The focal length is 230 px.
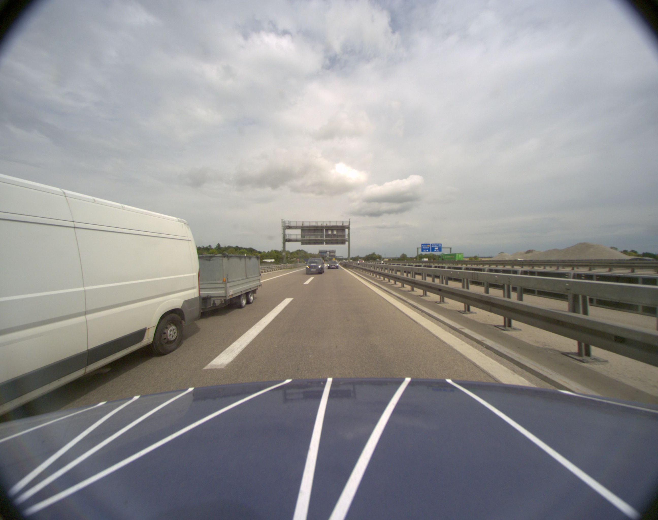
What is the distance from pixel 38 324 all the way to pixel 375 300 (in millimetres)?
8325

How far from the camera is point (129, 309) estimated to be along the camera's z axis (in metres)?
3.18

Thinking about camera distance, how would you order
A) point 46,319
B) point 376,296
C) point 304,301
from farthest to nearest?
point 376,296 → point 304,301 → point 46,319

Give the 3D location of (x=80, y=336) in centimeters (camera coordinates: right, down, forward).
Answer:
(-276, 81, 255)

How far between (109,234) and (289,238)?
159 feet

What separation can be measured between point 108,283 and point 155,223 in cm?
137

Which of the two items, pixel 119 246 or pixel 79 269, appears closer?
pixel 79 269

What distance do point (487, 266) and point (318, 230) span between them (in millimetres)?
33109

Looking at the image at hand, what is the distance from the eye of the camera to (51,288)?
233cm

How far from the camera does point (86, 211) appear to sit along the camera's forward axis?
2812mm

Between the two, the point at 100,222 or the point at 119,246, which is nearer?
the point at 100,222

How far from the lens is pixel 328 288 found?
515 inches

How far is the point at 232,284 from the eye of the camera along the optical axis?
6.52 meters

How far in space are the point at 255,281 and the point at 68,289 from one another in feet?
20.7

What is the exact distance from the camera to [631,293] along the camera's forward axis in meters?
4.02

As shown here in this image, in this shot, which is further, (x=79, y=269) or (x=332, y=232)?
(x=332, y=232)

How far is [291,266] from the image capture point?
50284 millimetres

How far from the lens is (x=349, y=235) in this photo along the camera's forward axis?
52.2m

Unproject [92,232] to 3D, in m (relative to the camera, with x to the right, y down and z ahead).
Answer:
(-2.89, -0.36, 2.81)

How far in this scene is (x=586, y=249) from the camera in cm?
7758

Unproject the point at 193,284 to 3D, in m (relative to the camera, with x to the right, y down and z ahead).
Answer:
(-2.76, 0.45, 4.66)

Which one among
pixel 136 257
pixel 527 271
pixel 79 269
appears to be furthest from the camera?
pixel 527 271

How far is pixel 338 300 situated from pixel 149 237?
22.4 ft
